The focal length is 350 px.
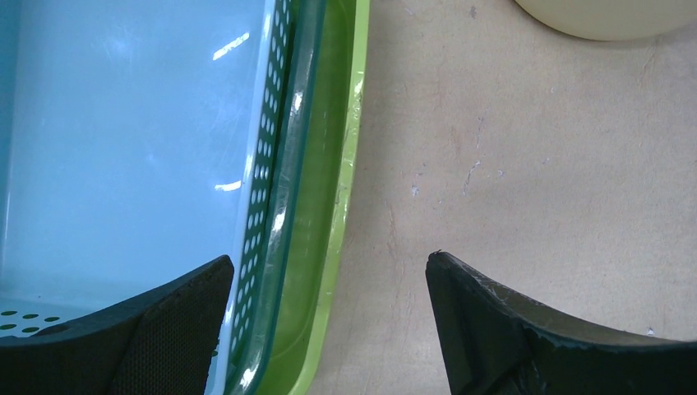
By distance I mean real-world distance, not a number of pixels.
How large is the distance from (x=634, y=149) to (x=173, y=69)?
0.361 meters

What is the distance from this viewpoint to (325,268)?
0.671ft

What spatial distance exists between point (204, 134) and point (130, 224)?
0.087 metres

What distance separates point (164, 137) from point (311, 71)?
0.439 feet

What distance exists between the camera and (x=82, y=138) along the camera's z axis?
25.7 centimetres

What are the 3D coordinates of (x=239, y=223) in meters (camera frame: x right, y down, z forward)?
(-0.057, 0.011, 0.175)

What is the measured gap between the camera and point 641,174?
277 mm

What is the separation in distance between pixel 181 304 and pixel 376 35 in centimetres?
26.5

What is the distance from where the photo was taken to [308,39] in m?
0.194

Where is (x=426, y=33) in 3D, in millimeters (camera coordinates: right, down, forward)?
(60, -139, 292)

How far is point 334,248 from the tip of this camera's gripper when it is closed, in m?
0.057

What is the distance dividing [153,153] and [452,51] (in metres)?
0.248

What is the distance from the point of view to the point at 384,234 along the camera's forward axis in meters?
0.284

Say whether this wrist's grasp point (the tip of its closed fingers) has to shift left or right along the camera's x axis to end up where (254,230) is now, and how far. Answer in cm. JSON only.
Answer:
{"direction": "left", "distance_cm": 4.4}

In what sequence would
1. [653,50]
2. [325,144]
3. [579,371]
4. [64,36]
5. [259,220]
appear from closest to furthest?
[579,371]
[259,220]
[325,144]
[64,36]
[653,50]

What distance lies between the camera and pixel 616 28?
284 millimetres

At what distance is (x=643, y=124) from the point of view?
0.280 m

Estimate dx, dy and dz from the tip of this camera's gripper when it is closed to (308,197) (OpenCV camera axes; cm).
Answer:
(-2.0, -2.7, 6.8)

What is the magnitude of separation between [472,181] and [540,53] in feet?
0.392

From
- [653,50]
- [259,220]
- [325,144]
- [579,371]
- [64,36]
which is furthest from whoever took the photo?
[653,50]

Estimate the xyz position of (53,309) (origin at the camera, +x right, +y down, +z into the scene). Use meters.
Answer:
(-0.217, 0.078, 0.252)

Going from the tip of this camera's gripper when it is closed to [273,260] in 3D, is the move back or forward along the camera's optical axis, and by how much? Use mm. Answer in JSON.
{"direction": "forward", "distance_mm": 41}

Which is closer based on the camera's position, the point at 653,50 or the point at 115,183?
the point at 115,183

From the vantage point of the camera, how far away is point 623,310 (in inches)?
10.72

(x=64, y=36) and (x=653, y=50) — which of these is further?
(x=653, y=50)

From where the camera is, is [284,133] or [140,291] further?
[140,291]

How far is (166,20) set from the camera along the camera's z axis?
254 mm
